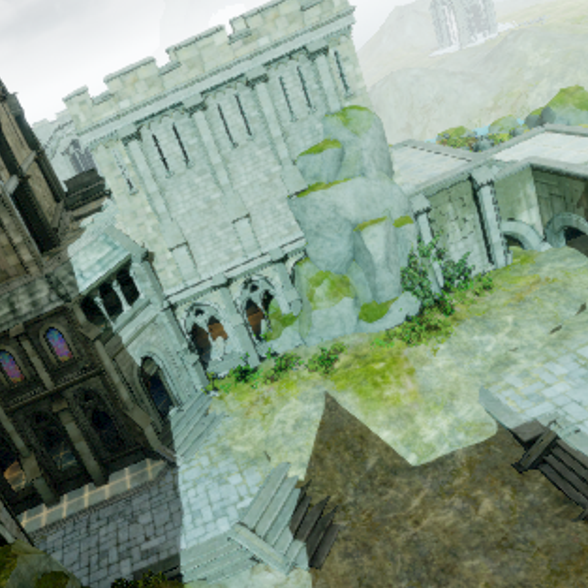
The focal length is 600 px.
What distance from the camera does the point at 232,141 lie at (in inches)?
1276

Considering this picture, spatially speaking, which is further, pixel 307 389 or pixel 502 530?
pixel 307 389

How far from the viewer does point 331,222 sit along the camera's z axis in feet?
99.6

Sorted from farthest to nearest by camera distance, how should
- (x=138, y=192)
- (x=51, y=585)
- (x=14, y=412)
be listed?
(x=138, y=192) > (x=14, y=412) > (x=51, y=585)

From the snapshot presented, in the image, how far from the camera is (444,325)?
31.0 m

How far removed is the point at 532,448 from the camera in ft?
80.2

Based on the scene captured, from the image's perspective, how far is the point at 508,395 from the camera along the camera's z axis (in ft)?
87.8

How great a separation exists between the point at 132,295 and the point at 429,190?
1654 centimetres

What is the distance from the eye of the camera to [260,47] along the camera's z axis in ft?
91.6

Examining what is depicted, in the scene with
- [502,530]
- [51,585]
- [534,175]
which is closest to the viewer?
[51,585]

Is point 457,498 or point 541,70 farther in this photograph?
point 541,70

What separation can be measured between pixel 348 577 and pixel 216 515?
5.79 m

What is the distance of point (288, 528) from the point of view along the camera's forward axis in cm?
2396

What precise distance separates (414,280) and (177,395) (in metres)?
13.3

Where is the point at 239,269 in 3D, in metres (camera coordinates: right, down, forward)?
(-2.99, -1.28, 30.99)

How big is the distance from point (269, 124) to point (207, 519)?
60.1 ft

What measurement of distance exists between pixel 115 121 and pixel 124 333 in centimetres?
1017

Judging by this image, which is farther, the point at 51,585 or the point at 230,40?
the point at 230,40

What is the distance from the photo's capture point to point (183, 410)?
31204mm

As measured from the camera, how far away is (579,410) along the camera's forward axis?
2505 cm

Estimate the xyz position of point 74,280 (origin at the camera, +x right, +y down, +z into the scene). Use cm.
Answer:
(-1013, -62, 2618)

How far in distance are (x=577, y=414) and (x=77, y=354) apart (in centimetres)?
2031

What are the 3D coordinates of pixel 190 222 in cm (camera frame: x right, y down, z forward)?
(-534, -362, 2985)
